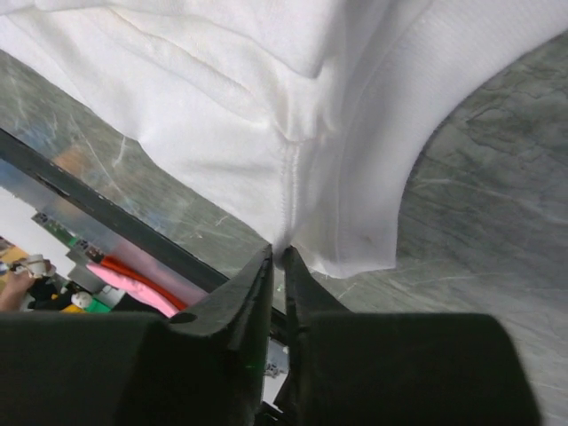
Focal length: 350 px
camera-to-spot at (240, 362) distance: 86 millimetres
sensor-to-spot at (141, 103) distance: 144 millimetres
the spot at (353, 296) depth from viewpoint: 213 millimetres
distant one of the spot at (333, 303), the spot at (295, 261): the spot at (295, 261)
